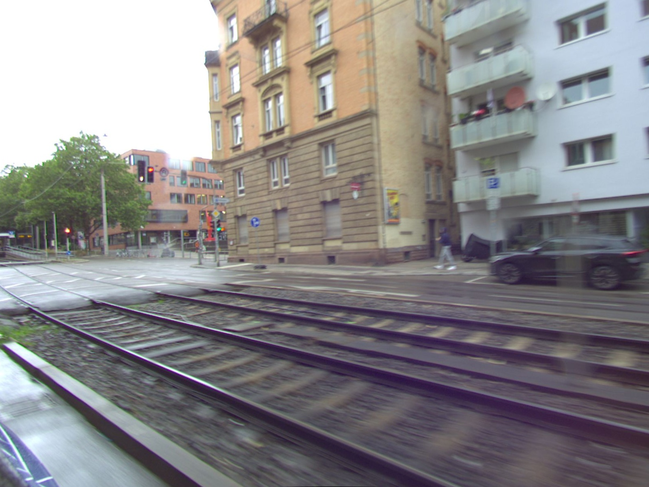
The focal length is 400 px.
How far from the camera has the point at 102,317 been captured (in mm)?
10049

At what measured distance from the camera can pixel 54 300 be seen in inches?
485

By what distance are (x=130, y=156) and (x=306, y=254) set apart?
62.2 meters

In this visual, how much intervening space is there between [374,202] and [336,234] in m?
3.41

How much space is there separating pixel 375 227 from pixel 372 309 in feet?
38.9

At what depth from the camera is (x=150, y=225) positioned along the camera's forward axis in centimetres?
7534

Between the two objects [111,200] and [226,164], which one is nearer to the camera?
[226,164]

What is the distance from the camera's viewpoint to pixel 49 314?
10553 millimetres

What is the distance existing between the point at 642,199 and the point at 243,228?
2305cm

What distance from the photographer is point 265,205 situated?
27.2m

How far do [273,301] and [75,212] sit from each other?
5607 cm

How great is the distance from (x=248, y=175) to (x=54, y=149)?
4340 centimetres

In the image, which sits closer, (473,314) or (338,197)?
(473,314)

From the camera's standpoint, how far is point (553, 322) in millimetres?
6946

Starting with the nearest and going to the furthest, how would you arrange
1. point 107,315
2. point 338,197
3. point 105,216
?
1. point 107,315
2. point 338,197
3. point 105,216

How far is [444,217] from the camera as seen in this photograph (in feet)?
84.5

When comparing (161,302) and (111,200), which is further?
(111,200)

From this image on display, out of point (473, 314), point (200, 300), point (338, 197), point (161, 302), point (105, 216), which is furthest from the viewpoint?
point (105, 216)

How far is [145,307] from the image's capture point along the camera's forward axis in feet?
39.0

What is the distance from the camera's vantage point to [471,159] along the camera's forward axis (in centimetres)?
2084

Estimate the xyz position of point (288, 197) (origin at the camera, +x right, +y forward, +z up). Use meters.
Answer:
(-2.27, 25.53, 2.82)

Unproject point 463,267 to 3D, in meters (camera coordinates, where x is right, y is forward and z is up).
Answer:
(6.73, 19.39, -1.10)

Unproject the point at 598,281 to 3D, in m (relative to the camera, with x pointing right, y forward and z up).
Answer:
(8.07, 11.72, -1.09)
